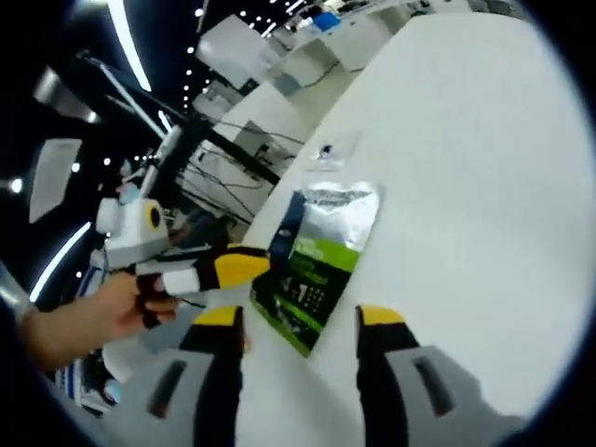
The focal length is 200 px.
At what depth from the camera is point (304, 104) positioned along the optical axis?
2.52 m

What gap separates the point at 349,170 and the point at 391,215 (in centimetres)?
7.7

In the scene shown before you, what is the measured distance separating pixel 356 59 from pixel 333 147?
104.43 inches

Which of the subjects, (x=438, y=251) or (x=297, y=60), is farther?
(x=297, y=60)

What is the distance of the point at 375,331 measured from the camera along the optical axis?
0.08m

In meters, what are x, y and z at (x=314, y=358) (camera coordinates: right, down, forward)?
(0.012, 0.108, 0.127)

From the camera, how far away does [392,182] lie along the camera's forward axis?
0.16 meters

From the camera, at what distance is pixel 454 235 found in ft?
0.33

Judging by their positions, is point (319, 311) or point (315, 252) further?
point (315, 252)

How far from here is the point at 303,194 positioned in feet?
0.76

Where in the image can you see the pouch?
(321,261)

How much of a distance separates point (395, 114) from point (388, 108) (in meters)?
0.02

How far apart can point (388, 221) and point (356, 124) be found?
156mm

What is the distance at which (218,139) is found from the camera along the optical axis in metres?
0.48

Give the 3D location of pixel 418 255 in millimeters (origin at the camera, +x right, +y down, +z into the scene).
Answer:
(82, 23, 115)

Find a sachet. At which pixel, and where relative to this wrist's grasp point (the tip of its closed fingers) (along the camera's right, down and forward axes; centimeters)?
(326,152), offset (2.4, -14.7, 11.6)

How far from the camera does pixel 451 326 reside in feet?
0.25

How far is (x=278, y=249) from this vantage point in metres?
0.21
